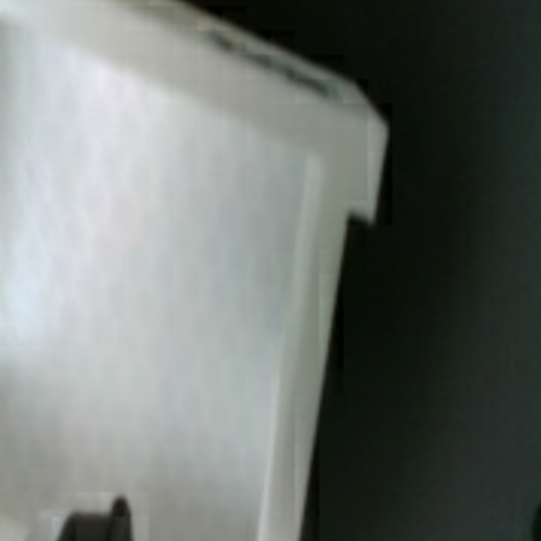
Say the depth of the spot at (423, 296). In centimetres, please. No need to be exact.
Its depth is about 12 centimetres.
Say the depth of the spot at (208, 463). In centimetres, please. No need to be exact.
Its depth is about 13 centimetres.
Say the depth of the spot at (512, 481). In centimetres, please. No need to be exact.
Its depth is about 12 centimetres.
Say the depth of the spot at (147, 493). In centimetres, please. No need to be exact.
Its depth is about 13 centimetres.
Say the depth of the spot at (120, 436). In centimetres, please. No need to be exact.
Its depth is about 13 centimetres.
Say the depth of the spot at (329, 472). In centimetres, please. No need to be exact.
Its depth is about 13 centimetres.
